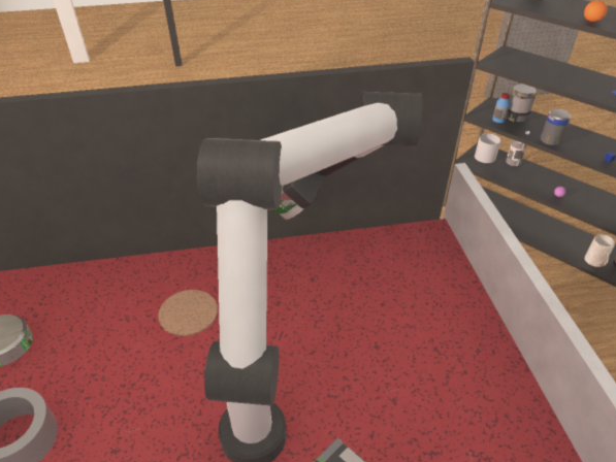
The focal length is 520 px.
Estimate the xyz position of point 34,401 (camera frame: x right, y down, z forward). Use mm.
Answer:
(-377, 235, 706)

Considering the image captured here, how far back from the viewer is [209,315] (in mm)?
878

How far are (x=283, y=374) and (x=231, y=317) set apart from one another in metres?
0.27

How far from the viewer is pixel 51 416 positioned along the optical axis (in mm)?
711

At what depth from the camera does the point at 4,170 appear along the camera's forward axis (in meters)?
0.90

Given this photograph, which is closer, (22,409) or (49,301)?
(22,409)

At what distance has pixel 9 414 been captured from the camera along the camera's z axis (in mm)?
730

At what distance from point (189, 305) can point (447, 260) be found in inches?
18.78

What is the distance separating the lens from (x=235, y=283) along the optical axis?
1.810 feet

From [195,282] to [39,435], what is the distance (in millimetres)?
355

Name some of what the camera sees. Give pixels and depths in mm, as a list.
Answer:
- can (0, 340): 801 mm

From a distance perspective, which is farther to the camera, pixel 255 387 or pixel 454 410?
pixel 454 410

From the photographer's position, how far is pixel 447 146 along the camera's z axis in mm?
1034

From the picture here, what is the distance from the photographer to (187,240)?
107.4 centimetres

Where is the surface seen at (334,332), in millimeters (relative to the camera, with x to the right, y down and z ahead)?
(44, 167, 854)

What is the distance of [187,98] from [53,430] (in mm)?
545

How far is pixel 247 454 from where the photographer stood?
0.66 meters
